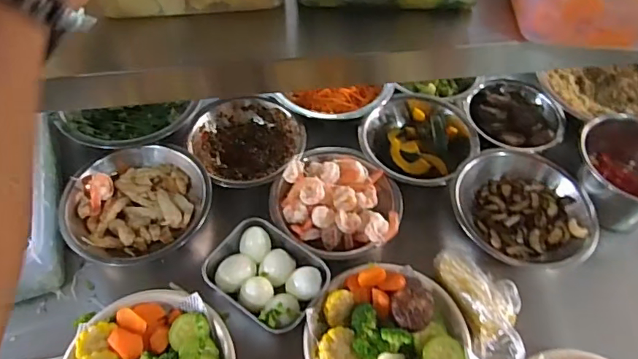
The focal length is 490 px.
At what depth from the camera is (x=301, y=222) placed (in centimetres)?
63.9

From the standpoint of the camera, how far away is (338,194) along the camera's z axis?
0.642m

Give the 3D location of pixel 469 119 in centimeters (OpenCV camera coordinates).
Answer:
(22.4, -9.0, 73.5)

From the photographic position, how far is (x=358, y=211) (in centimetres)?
65.2

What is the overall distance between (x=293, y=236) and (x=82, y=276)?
0.888ft

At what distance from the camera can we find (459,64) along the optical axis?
838 millimetres

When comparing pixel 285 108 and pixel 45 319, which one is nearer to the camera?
pixel 45 319

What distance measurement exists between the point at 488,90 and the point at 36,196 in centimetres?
64.1

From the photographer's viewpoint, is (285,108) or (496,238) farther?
(285,108)

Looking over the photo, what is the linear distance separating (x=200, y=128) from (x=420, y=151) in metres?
0.324

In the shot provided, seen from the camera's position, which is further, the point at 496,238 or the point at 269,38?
the point at 496,238

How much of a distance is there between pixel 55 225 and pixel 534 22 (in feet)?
1.865

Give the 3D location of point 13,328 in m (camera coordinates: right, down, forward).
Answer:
(-0.353, 0.172, 0.569)

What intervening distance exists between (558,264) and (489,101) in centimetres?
26.9

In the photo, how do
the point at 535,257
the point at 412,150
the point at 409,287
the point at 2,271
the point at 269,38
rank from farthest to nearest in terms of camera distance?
the point at 412,150, the point at 535,257, the point at 409,287, the point at 269,38, the point at 2,271

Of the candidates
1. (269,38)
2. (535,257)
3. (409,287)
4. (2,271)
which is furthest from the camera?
(535,257)

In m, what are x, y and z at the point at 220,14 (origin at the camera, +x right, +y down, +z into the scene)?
(-0.096, -0.160, 0.477)

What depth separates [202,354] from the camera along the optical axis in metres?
0.524

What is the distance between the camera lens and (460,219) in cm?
63.5

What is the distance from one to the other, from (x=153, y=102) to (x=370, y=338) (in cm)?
48.6

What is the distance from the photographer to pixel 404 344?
21.42 inches

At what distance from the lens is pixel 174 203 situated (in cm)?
66.8

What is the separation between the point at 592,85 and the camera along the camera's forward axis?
31.64 inches
